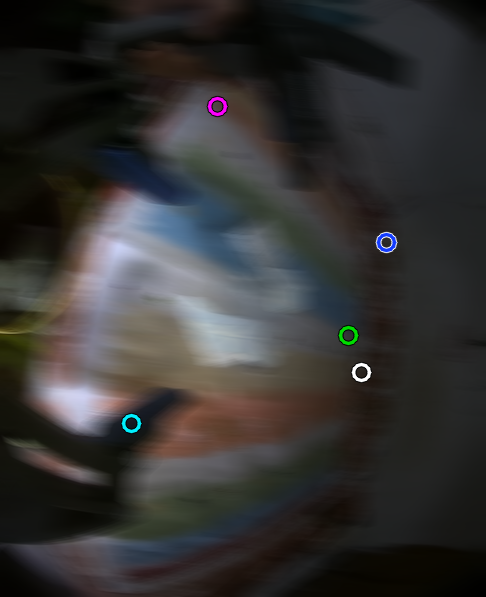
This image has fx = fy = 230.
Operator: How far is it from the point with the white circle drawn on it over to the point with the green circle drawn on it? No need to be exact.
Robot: around 0.23 m
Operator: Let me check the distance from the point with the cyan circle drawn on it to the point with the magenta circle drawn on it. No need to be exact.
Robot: around 0.56 m
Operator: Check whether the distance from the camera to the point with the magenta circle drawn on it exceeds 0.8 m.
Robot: no
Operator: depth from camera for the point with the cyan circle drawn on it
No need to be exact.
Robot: around 0.08 m
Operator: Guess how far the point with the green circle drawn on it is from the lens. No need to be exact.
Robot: around 0.73 m
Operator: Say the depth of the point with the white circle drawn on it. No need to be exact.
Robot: around 0.82 m
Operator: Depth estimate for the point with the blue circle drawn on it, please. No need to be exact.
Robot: around 1.15 m
